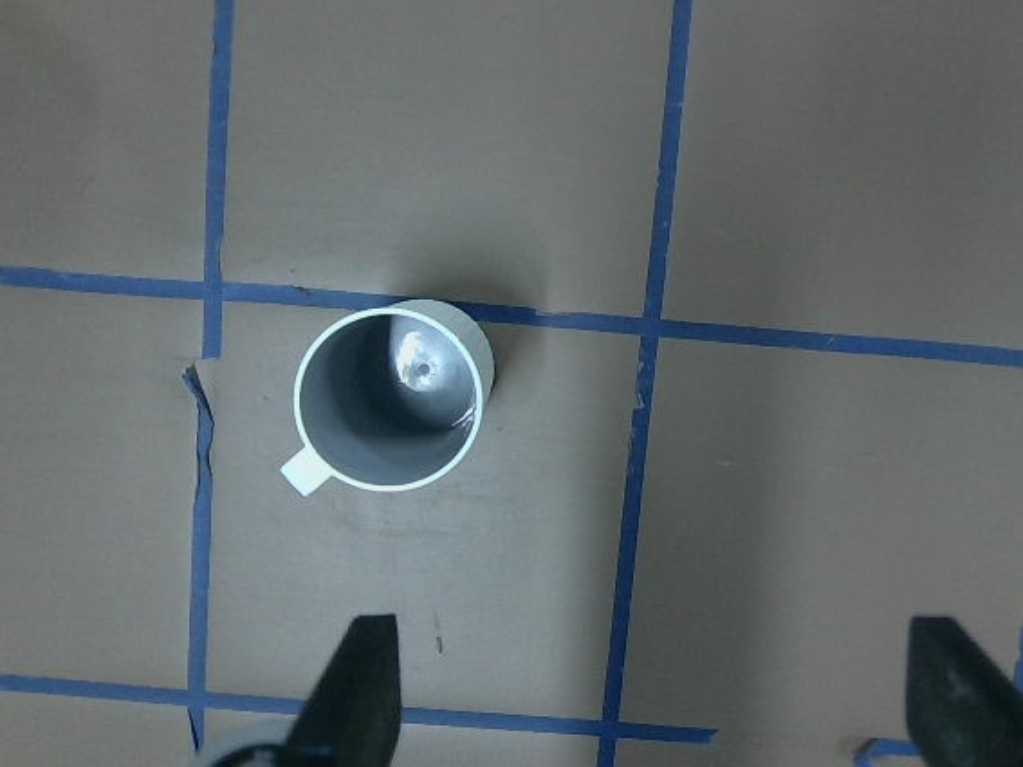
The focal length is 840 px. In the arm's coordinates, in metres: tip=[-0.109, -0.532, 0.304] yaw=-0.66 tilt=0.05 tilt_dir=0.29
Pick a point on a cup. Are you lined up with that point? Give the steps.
Cup: pixel (394, 383)
Going straight down, the gripper lands at: (591, 401)
Error right in the picture ~ -0.109 m
Error up in the picture ~ 0.014 m
Picture right, in the arm's axes = (cos(yaw), sin(yaw)) = (cos(-0.66), sin(-0.66)) = (0.790, -0.613)
Picture up, in the arm's axes = (-sin(yaw), cos(yaw)) = (0.613, 0.790)
Move = error right * picture right + error up * picture up = -0.109 * (0.790, -0.613) + 0.014 * (0.613, 0.790) = (-0.078, 0.078) m
Target = tip + move = (-0.109, -0.532) + (-0.078, 0.078) = (-0.187, -0.454) m
Distance to move = sqrt((-0.078)**2 + 0.078**2) = 0.110 m
Lined up (within 0.02 m)? 0.110 >= 0.02, so no
